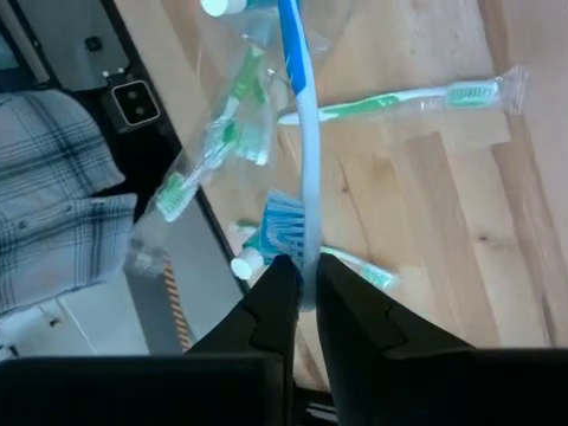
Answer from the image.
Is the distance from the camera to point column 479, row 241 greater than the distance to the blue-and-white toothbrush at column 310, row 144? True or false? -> true
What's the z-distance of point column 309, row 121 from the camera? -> 4.5 inches
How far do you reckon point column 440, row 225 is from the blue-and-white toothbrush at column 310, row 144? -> 9.5 inches
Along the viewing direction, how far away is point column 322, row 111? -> 12.8 inches
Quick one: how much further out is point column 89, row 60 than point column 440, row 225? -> 56.9 inches
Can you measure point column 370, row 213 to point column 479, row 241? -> 3.6 inches
